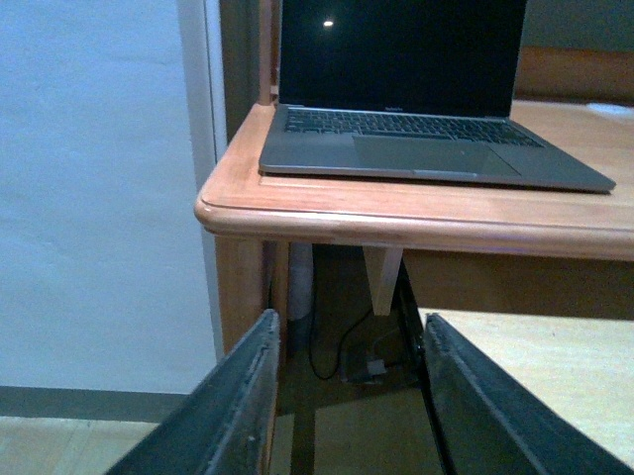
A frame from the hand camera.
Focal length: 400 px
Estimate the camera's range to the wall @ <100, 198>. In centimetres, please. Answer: Around 61 cm
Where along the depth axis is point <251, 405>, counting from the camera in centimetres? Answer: Around 7 cm
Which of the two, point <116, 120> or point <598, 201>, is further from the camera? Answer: Point <116, 120>
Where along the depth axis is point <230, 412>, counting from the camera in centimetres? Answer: Around 7 cm
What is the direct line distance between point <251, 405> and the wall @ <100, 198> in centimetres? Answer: Around 64 cm
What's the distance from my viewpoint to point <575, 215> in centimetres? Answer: Around 30 cm
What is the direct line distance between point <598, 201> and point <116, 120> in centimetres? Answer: Around 58 cm
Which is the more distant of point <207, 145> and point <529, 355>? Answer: Point <207, 145>
